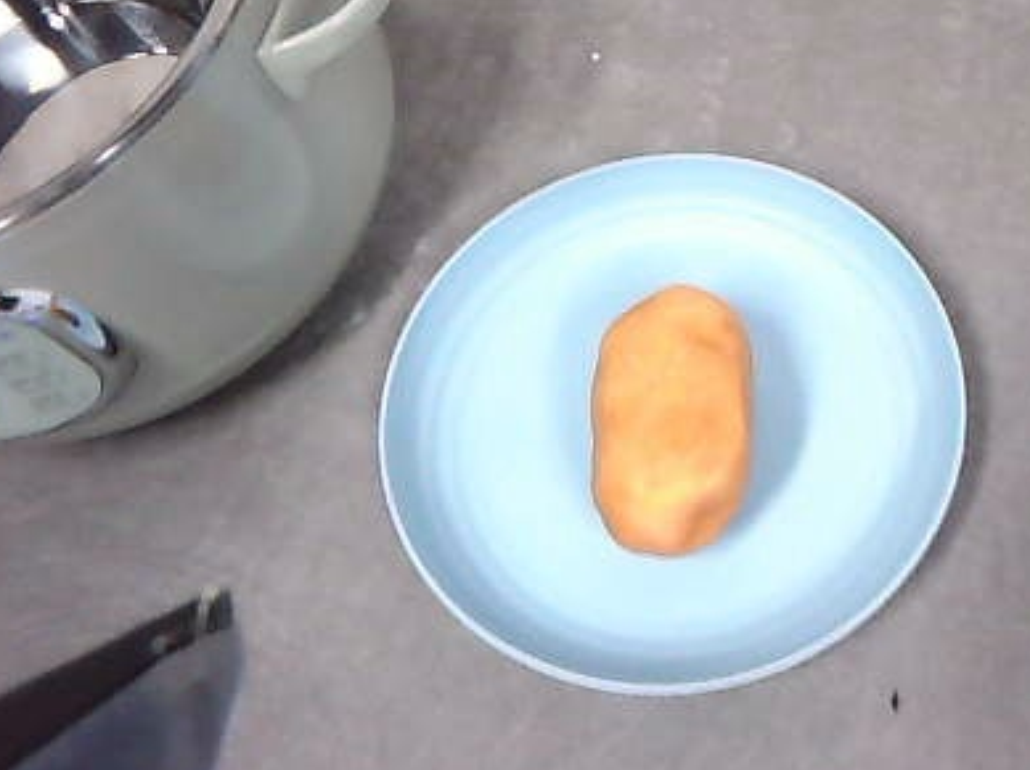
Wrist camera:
How much is the width of the plate at column 856, row 318? Use cm. Round it. Return JSON. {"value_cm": 20}
In the real world, how wide is the potato at column 676, row 419? Use cm. Round it. Return JSON. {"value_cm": 5}
What would the potato at column 676, row 419 measure tip to tip? Use cm. Round it. Return JSON. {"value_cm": 9}
